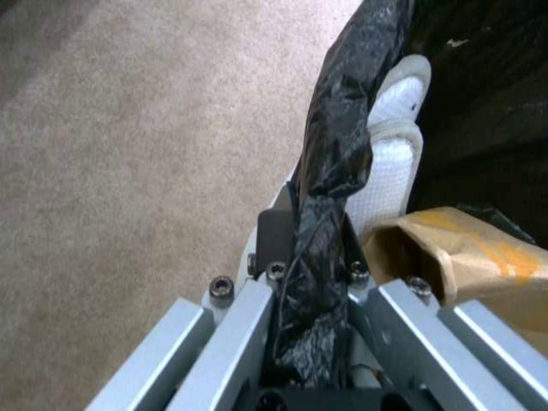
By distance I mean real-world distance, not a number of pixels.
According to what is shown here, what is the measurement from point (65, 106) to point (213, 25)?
1.242 ft

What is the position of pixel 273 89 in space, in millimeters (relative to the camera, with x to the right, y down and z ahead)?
(1, -207, 679)

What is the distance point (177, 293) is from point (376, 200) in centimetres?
35.7

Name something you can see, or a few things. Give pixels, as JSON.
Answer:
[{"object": "bunched black liner", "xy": [325, 188]}]

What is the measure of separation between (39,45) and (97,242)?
0.367 metres

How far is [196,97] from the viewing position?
1.982 ft

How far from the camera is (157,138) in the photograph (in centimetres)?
53.5

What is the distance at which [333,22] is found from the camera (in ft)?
2.918

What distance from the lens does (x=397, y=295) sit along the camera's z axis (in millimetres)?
84

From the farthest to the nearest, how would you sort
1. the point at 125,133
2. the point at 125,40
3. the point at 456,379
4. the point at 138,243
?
the point at 125,40 > the point at 125,133 > the point at 138,243 > the point at 456,379

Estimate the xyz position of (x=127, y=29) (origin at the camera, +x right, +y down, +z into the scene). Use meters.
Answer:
(-0.335, -0.300, 0.639)

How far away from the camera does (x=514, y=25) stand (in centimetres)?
14.4

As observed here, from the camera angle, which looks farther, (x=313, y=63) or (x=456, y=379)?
(x=313, y=63)

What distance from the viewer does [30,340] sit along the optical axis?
1.168ft

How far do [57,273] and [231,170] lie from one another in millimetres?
300

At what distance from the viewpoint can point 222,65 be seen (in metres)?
0.669

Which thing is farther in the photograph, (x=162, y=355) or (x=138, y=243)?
(x=138, y=243)

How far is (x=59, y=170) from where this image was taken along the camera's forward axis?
1.505 ft
